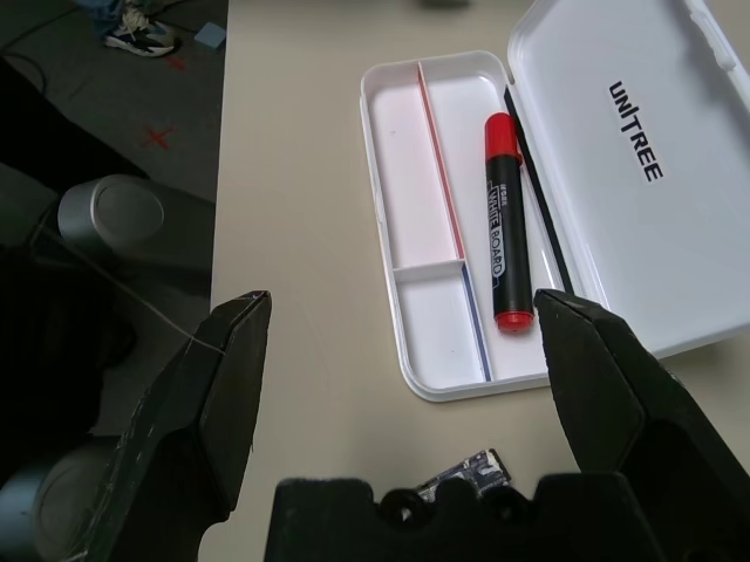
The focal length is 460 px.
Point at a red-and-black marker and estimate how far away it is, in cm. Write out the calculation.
Position in the image: (509, 251)
Edges: (488, 224), (523, 221)
Span in pixels = sqrt((523 - 488)**2 + (224 - 221)**2) = 35 px
Physical span ~ 1.7 cm
Depth = focal length * physical span / span in pixels = 460 * 1.7 / 35 = 22.3 cm
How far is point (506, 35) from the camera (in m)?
0.300
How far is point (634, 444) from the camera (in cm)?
7.9
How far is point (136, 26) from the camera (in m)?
1.337
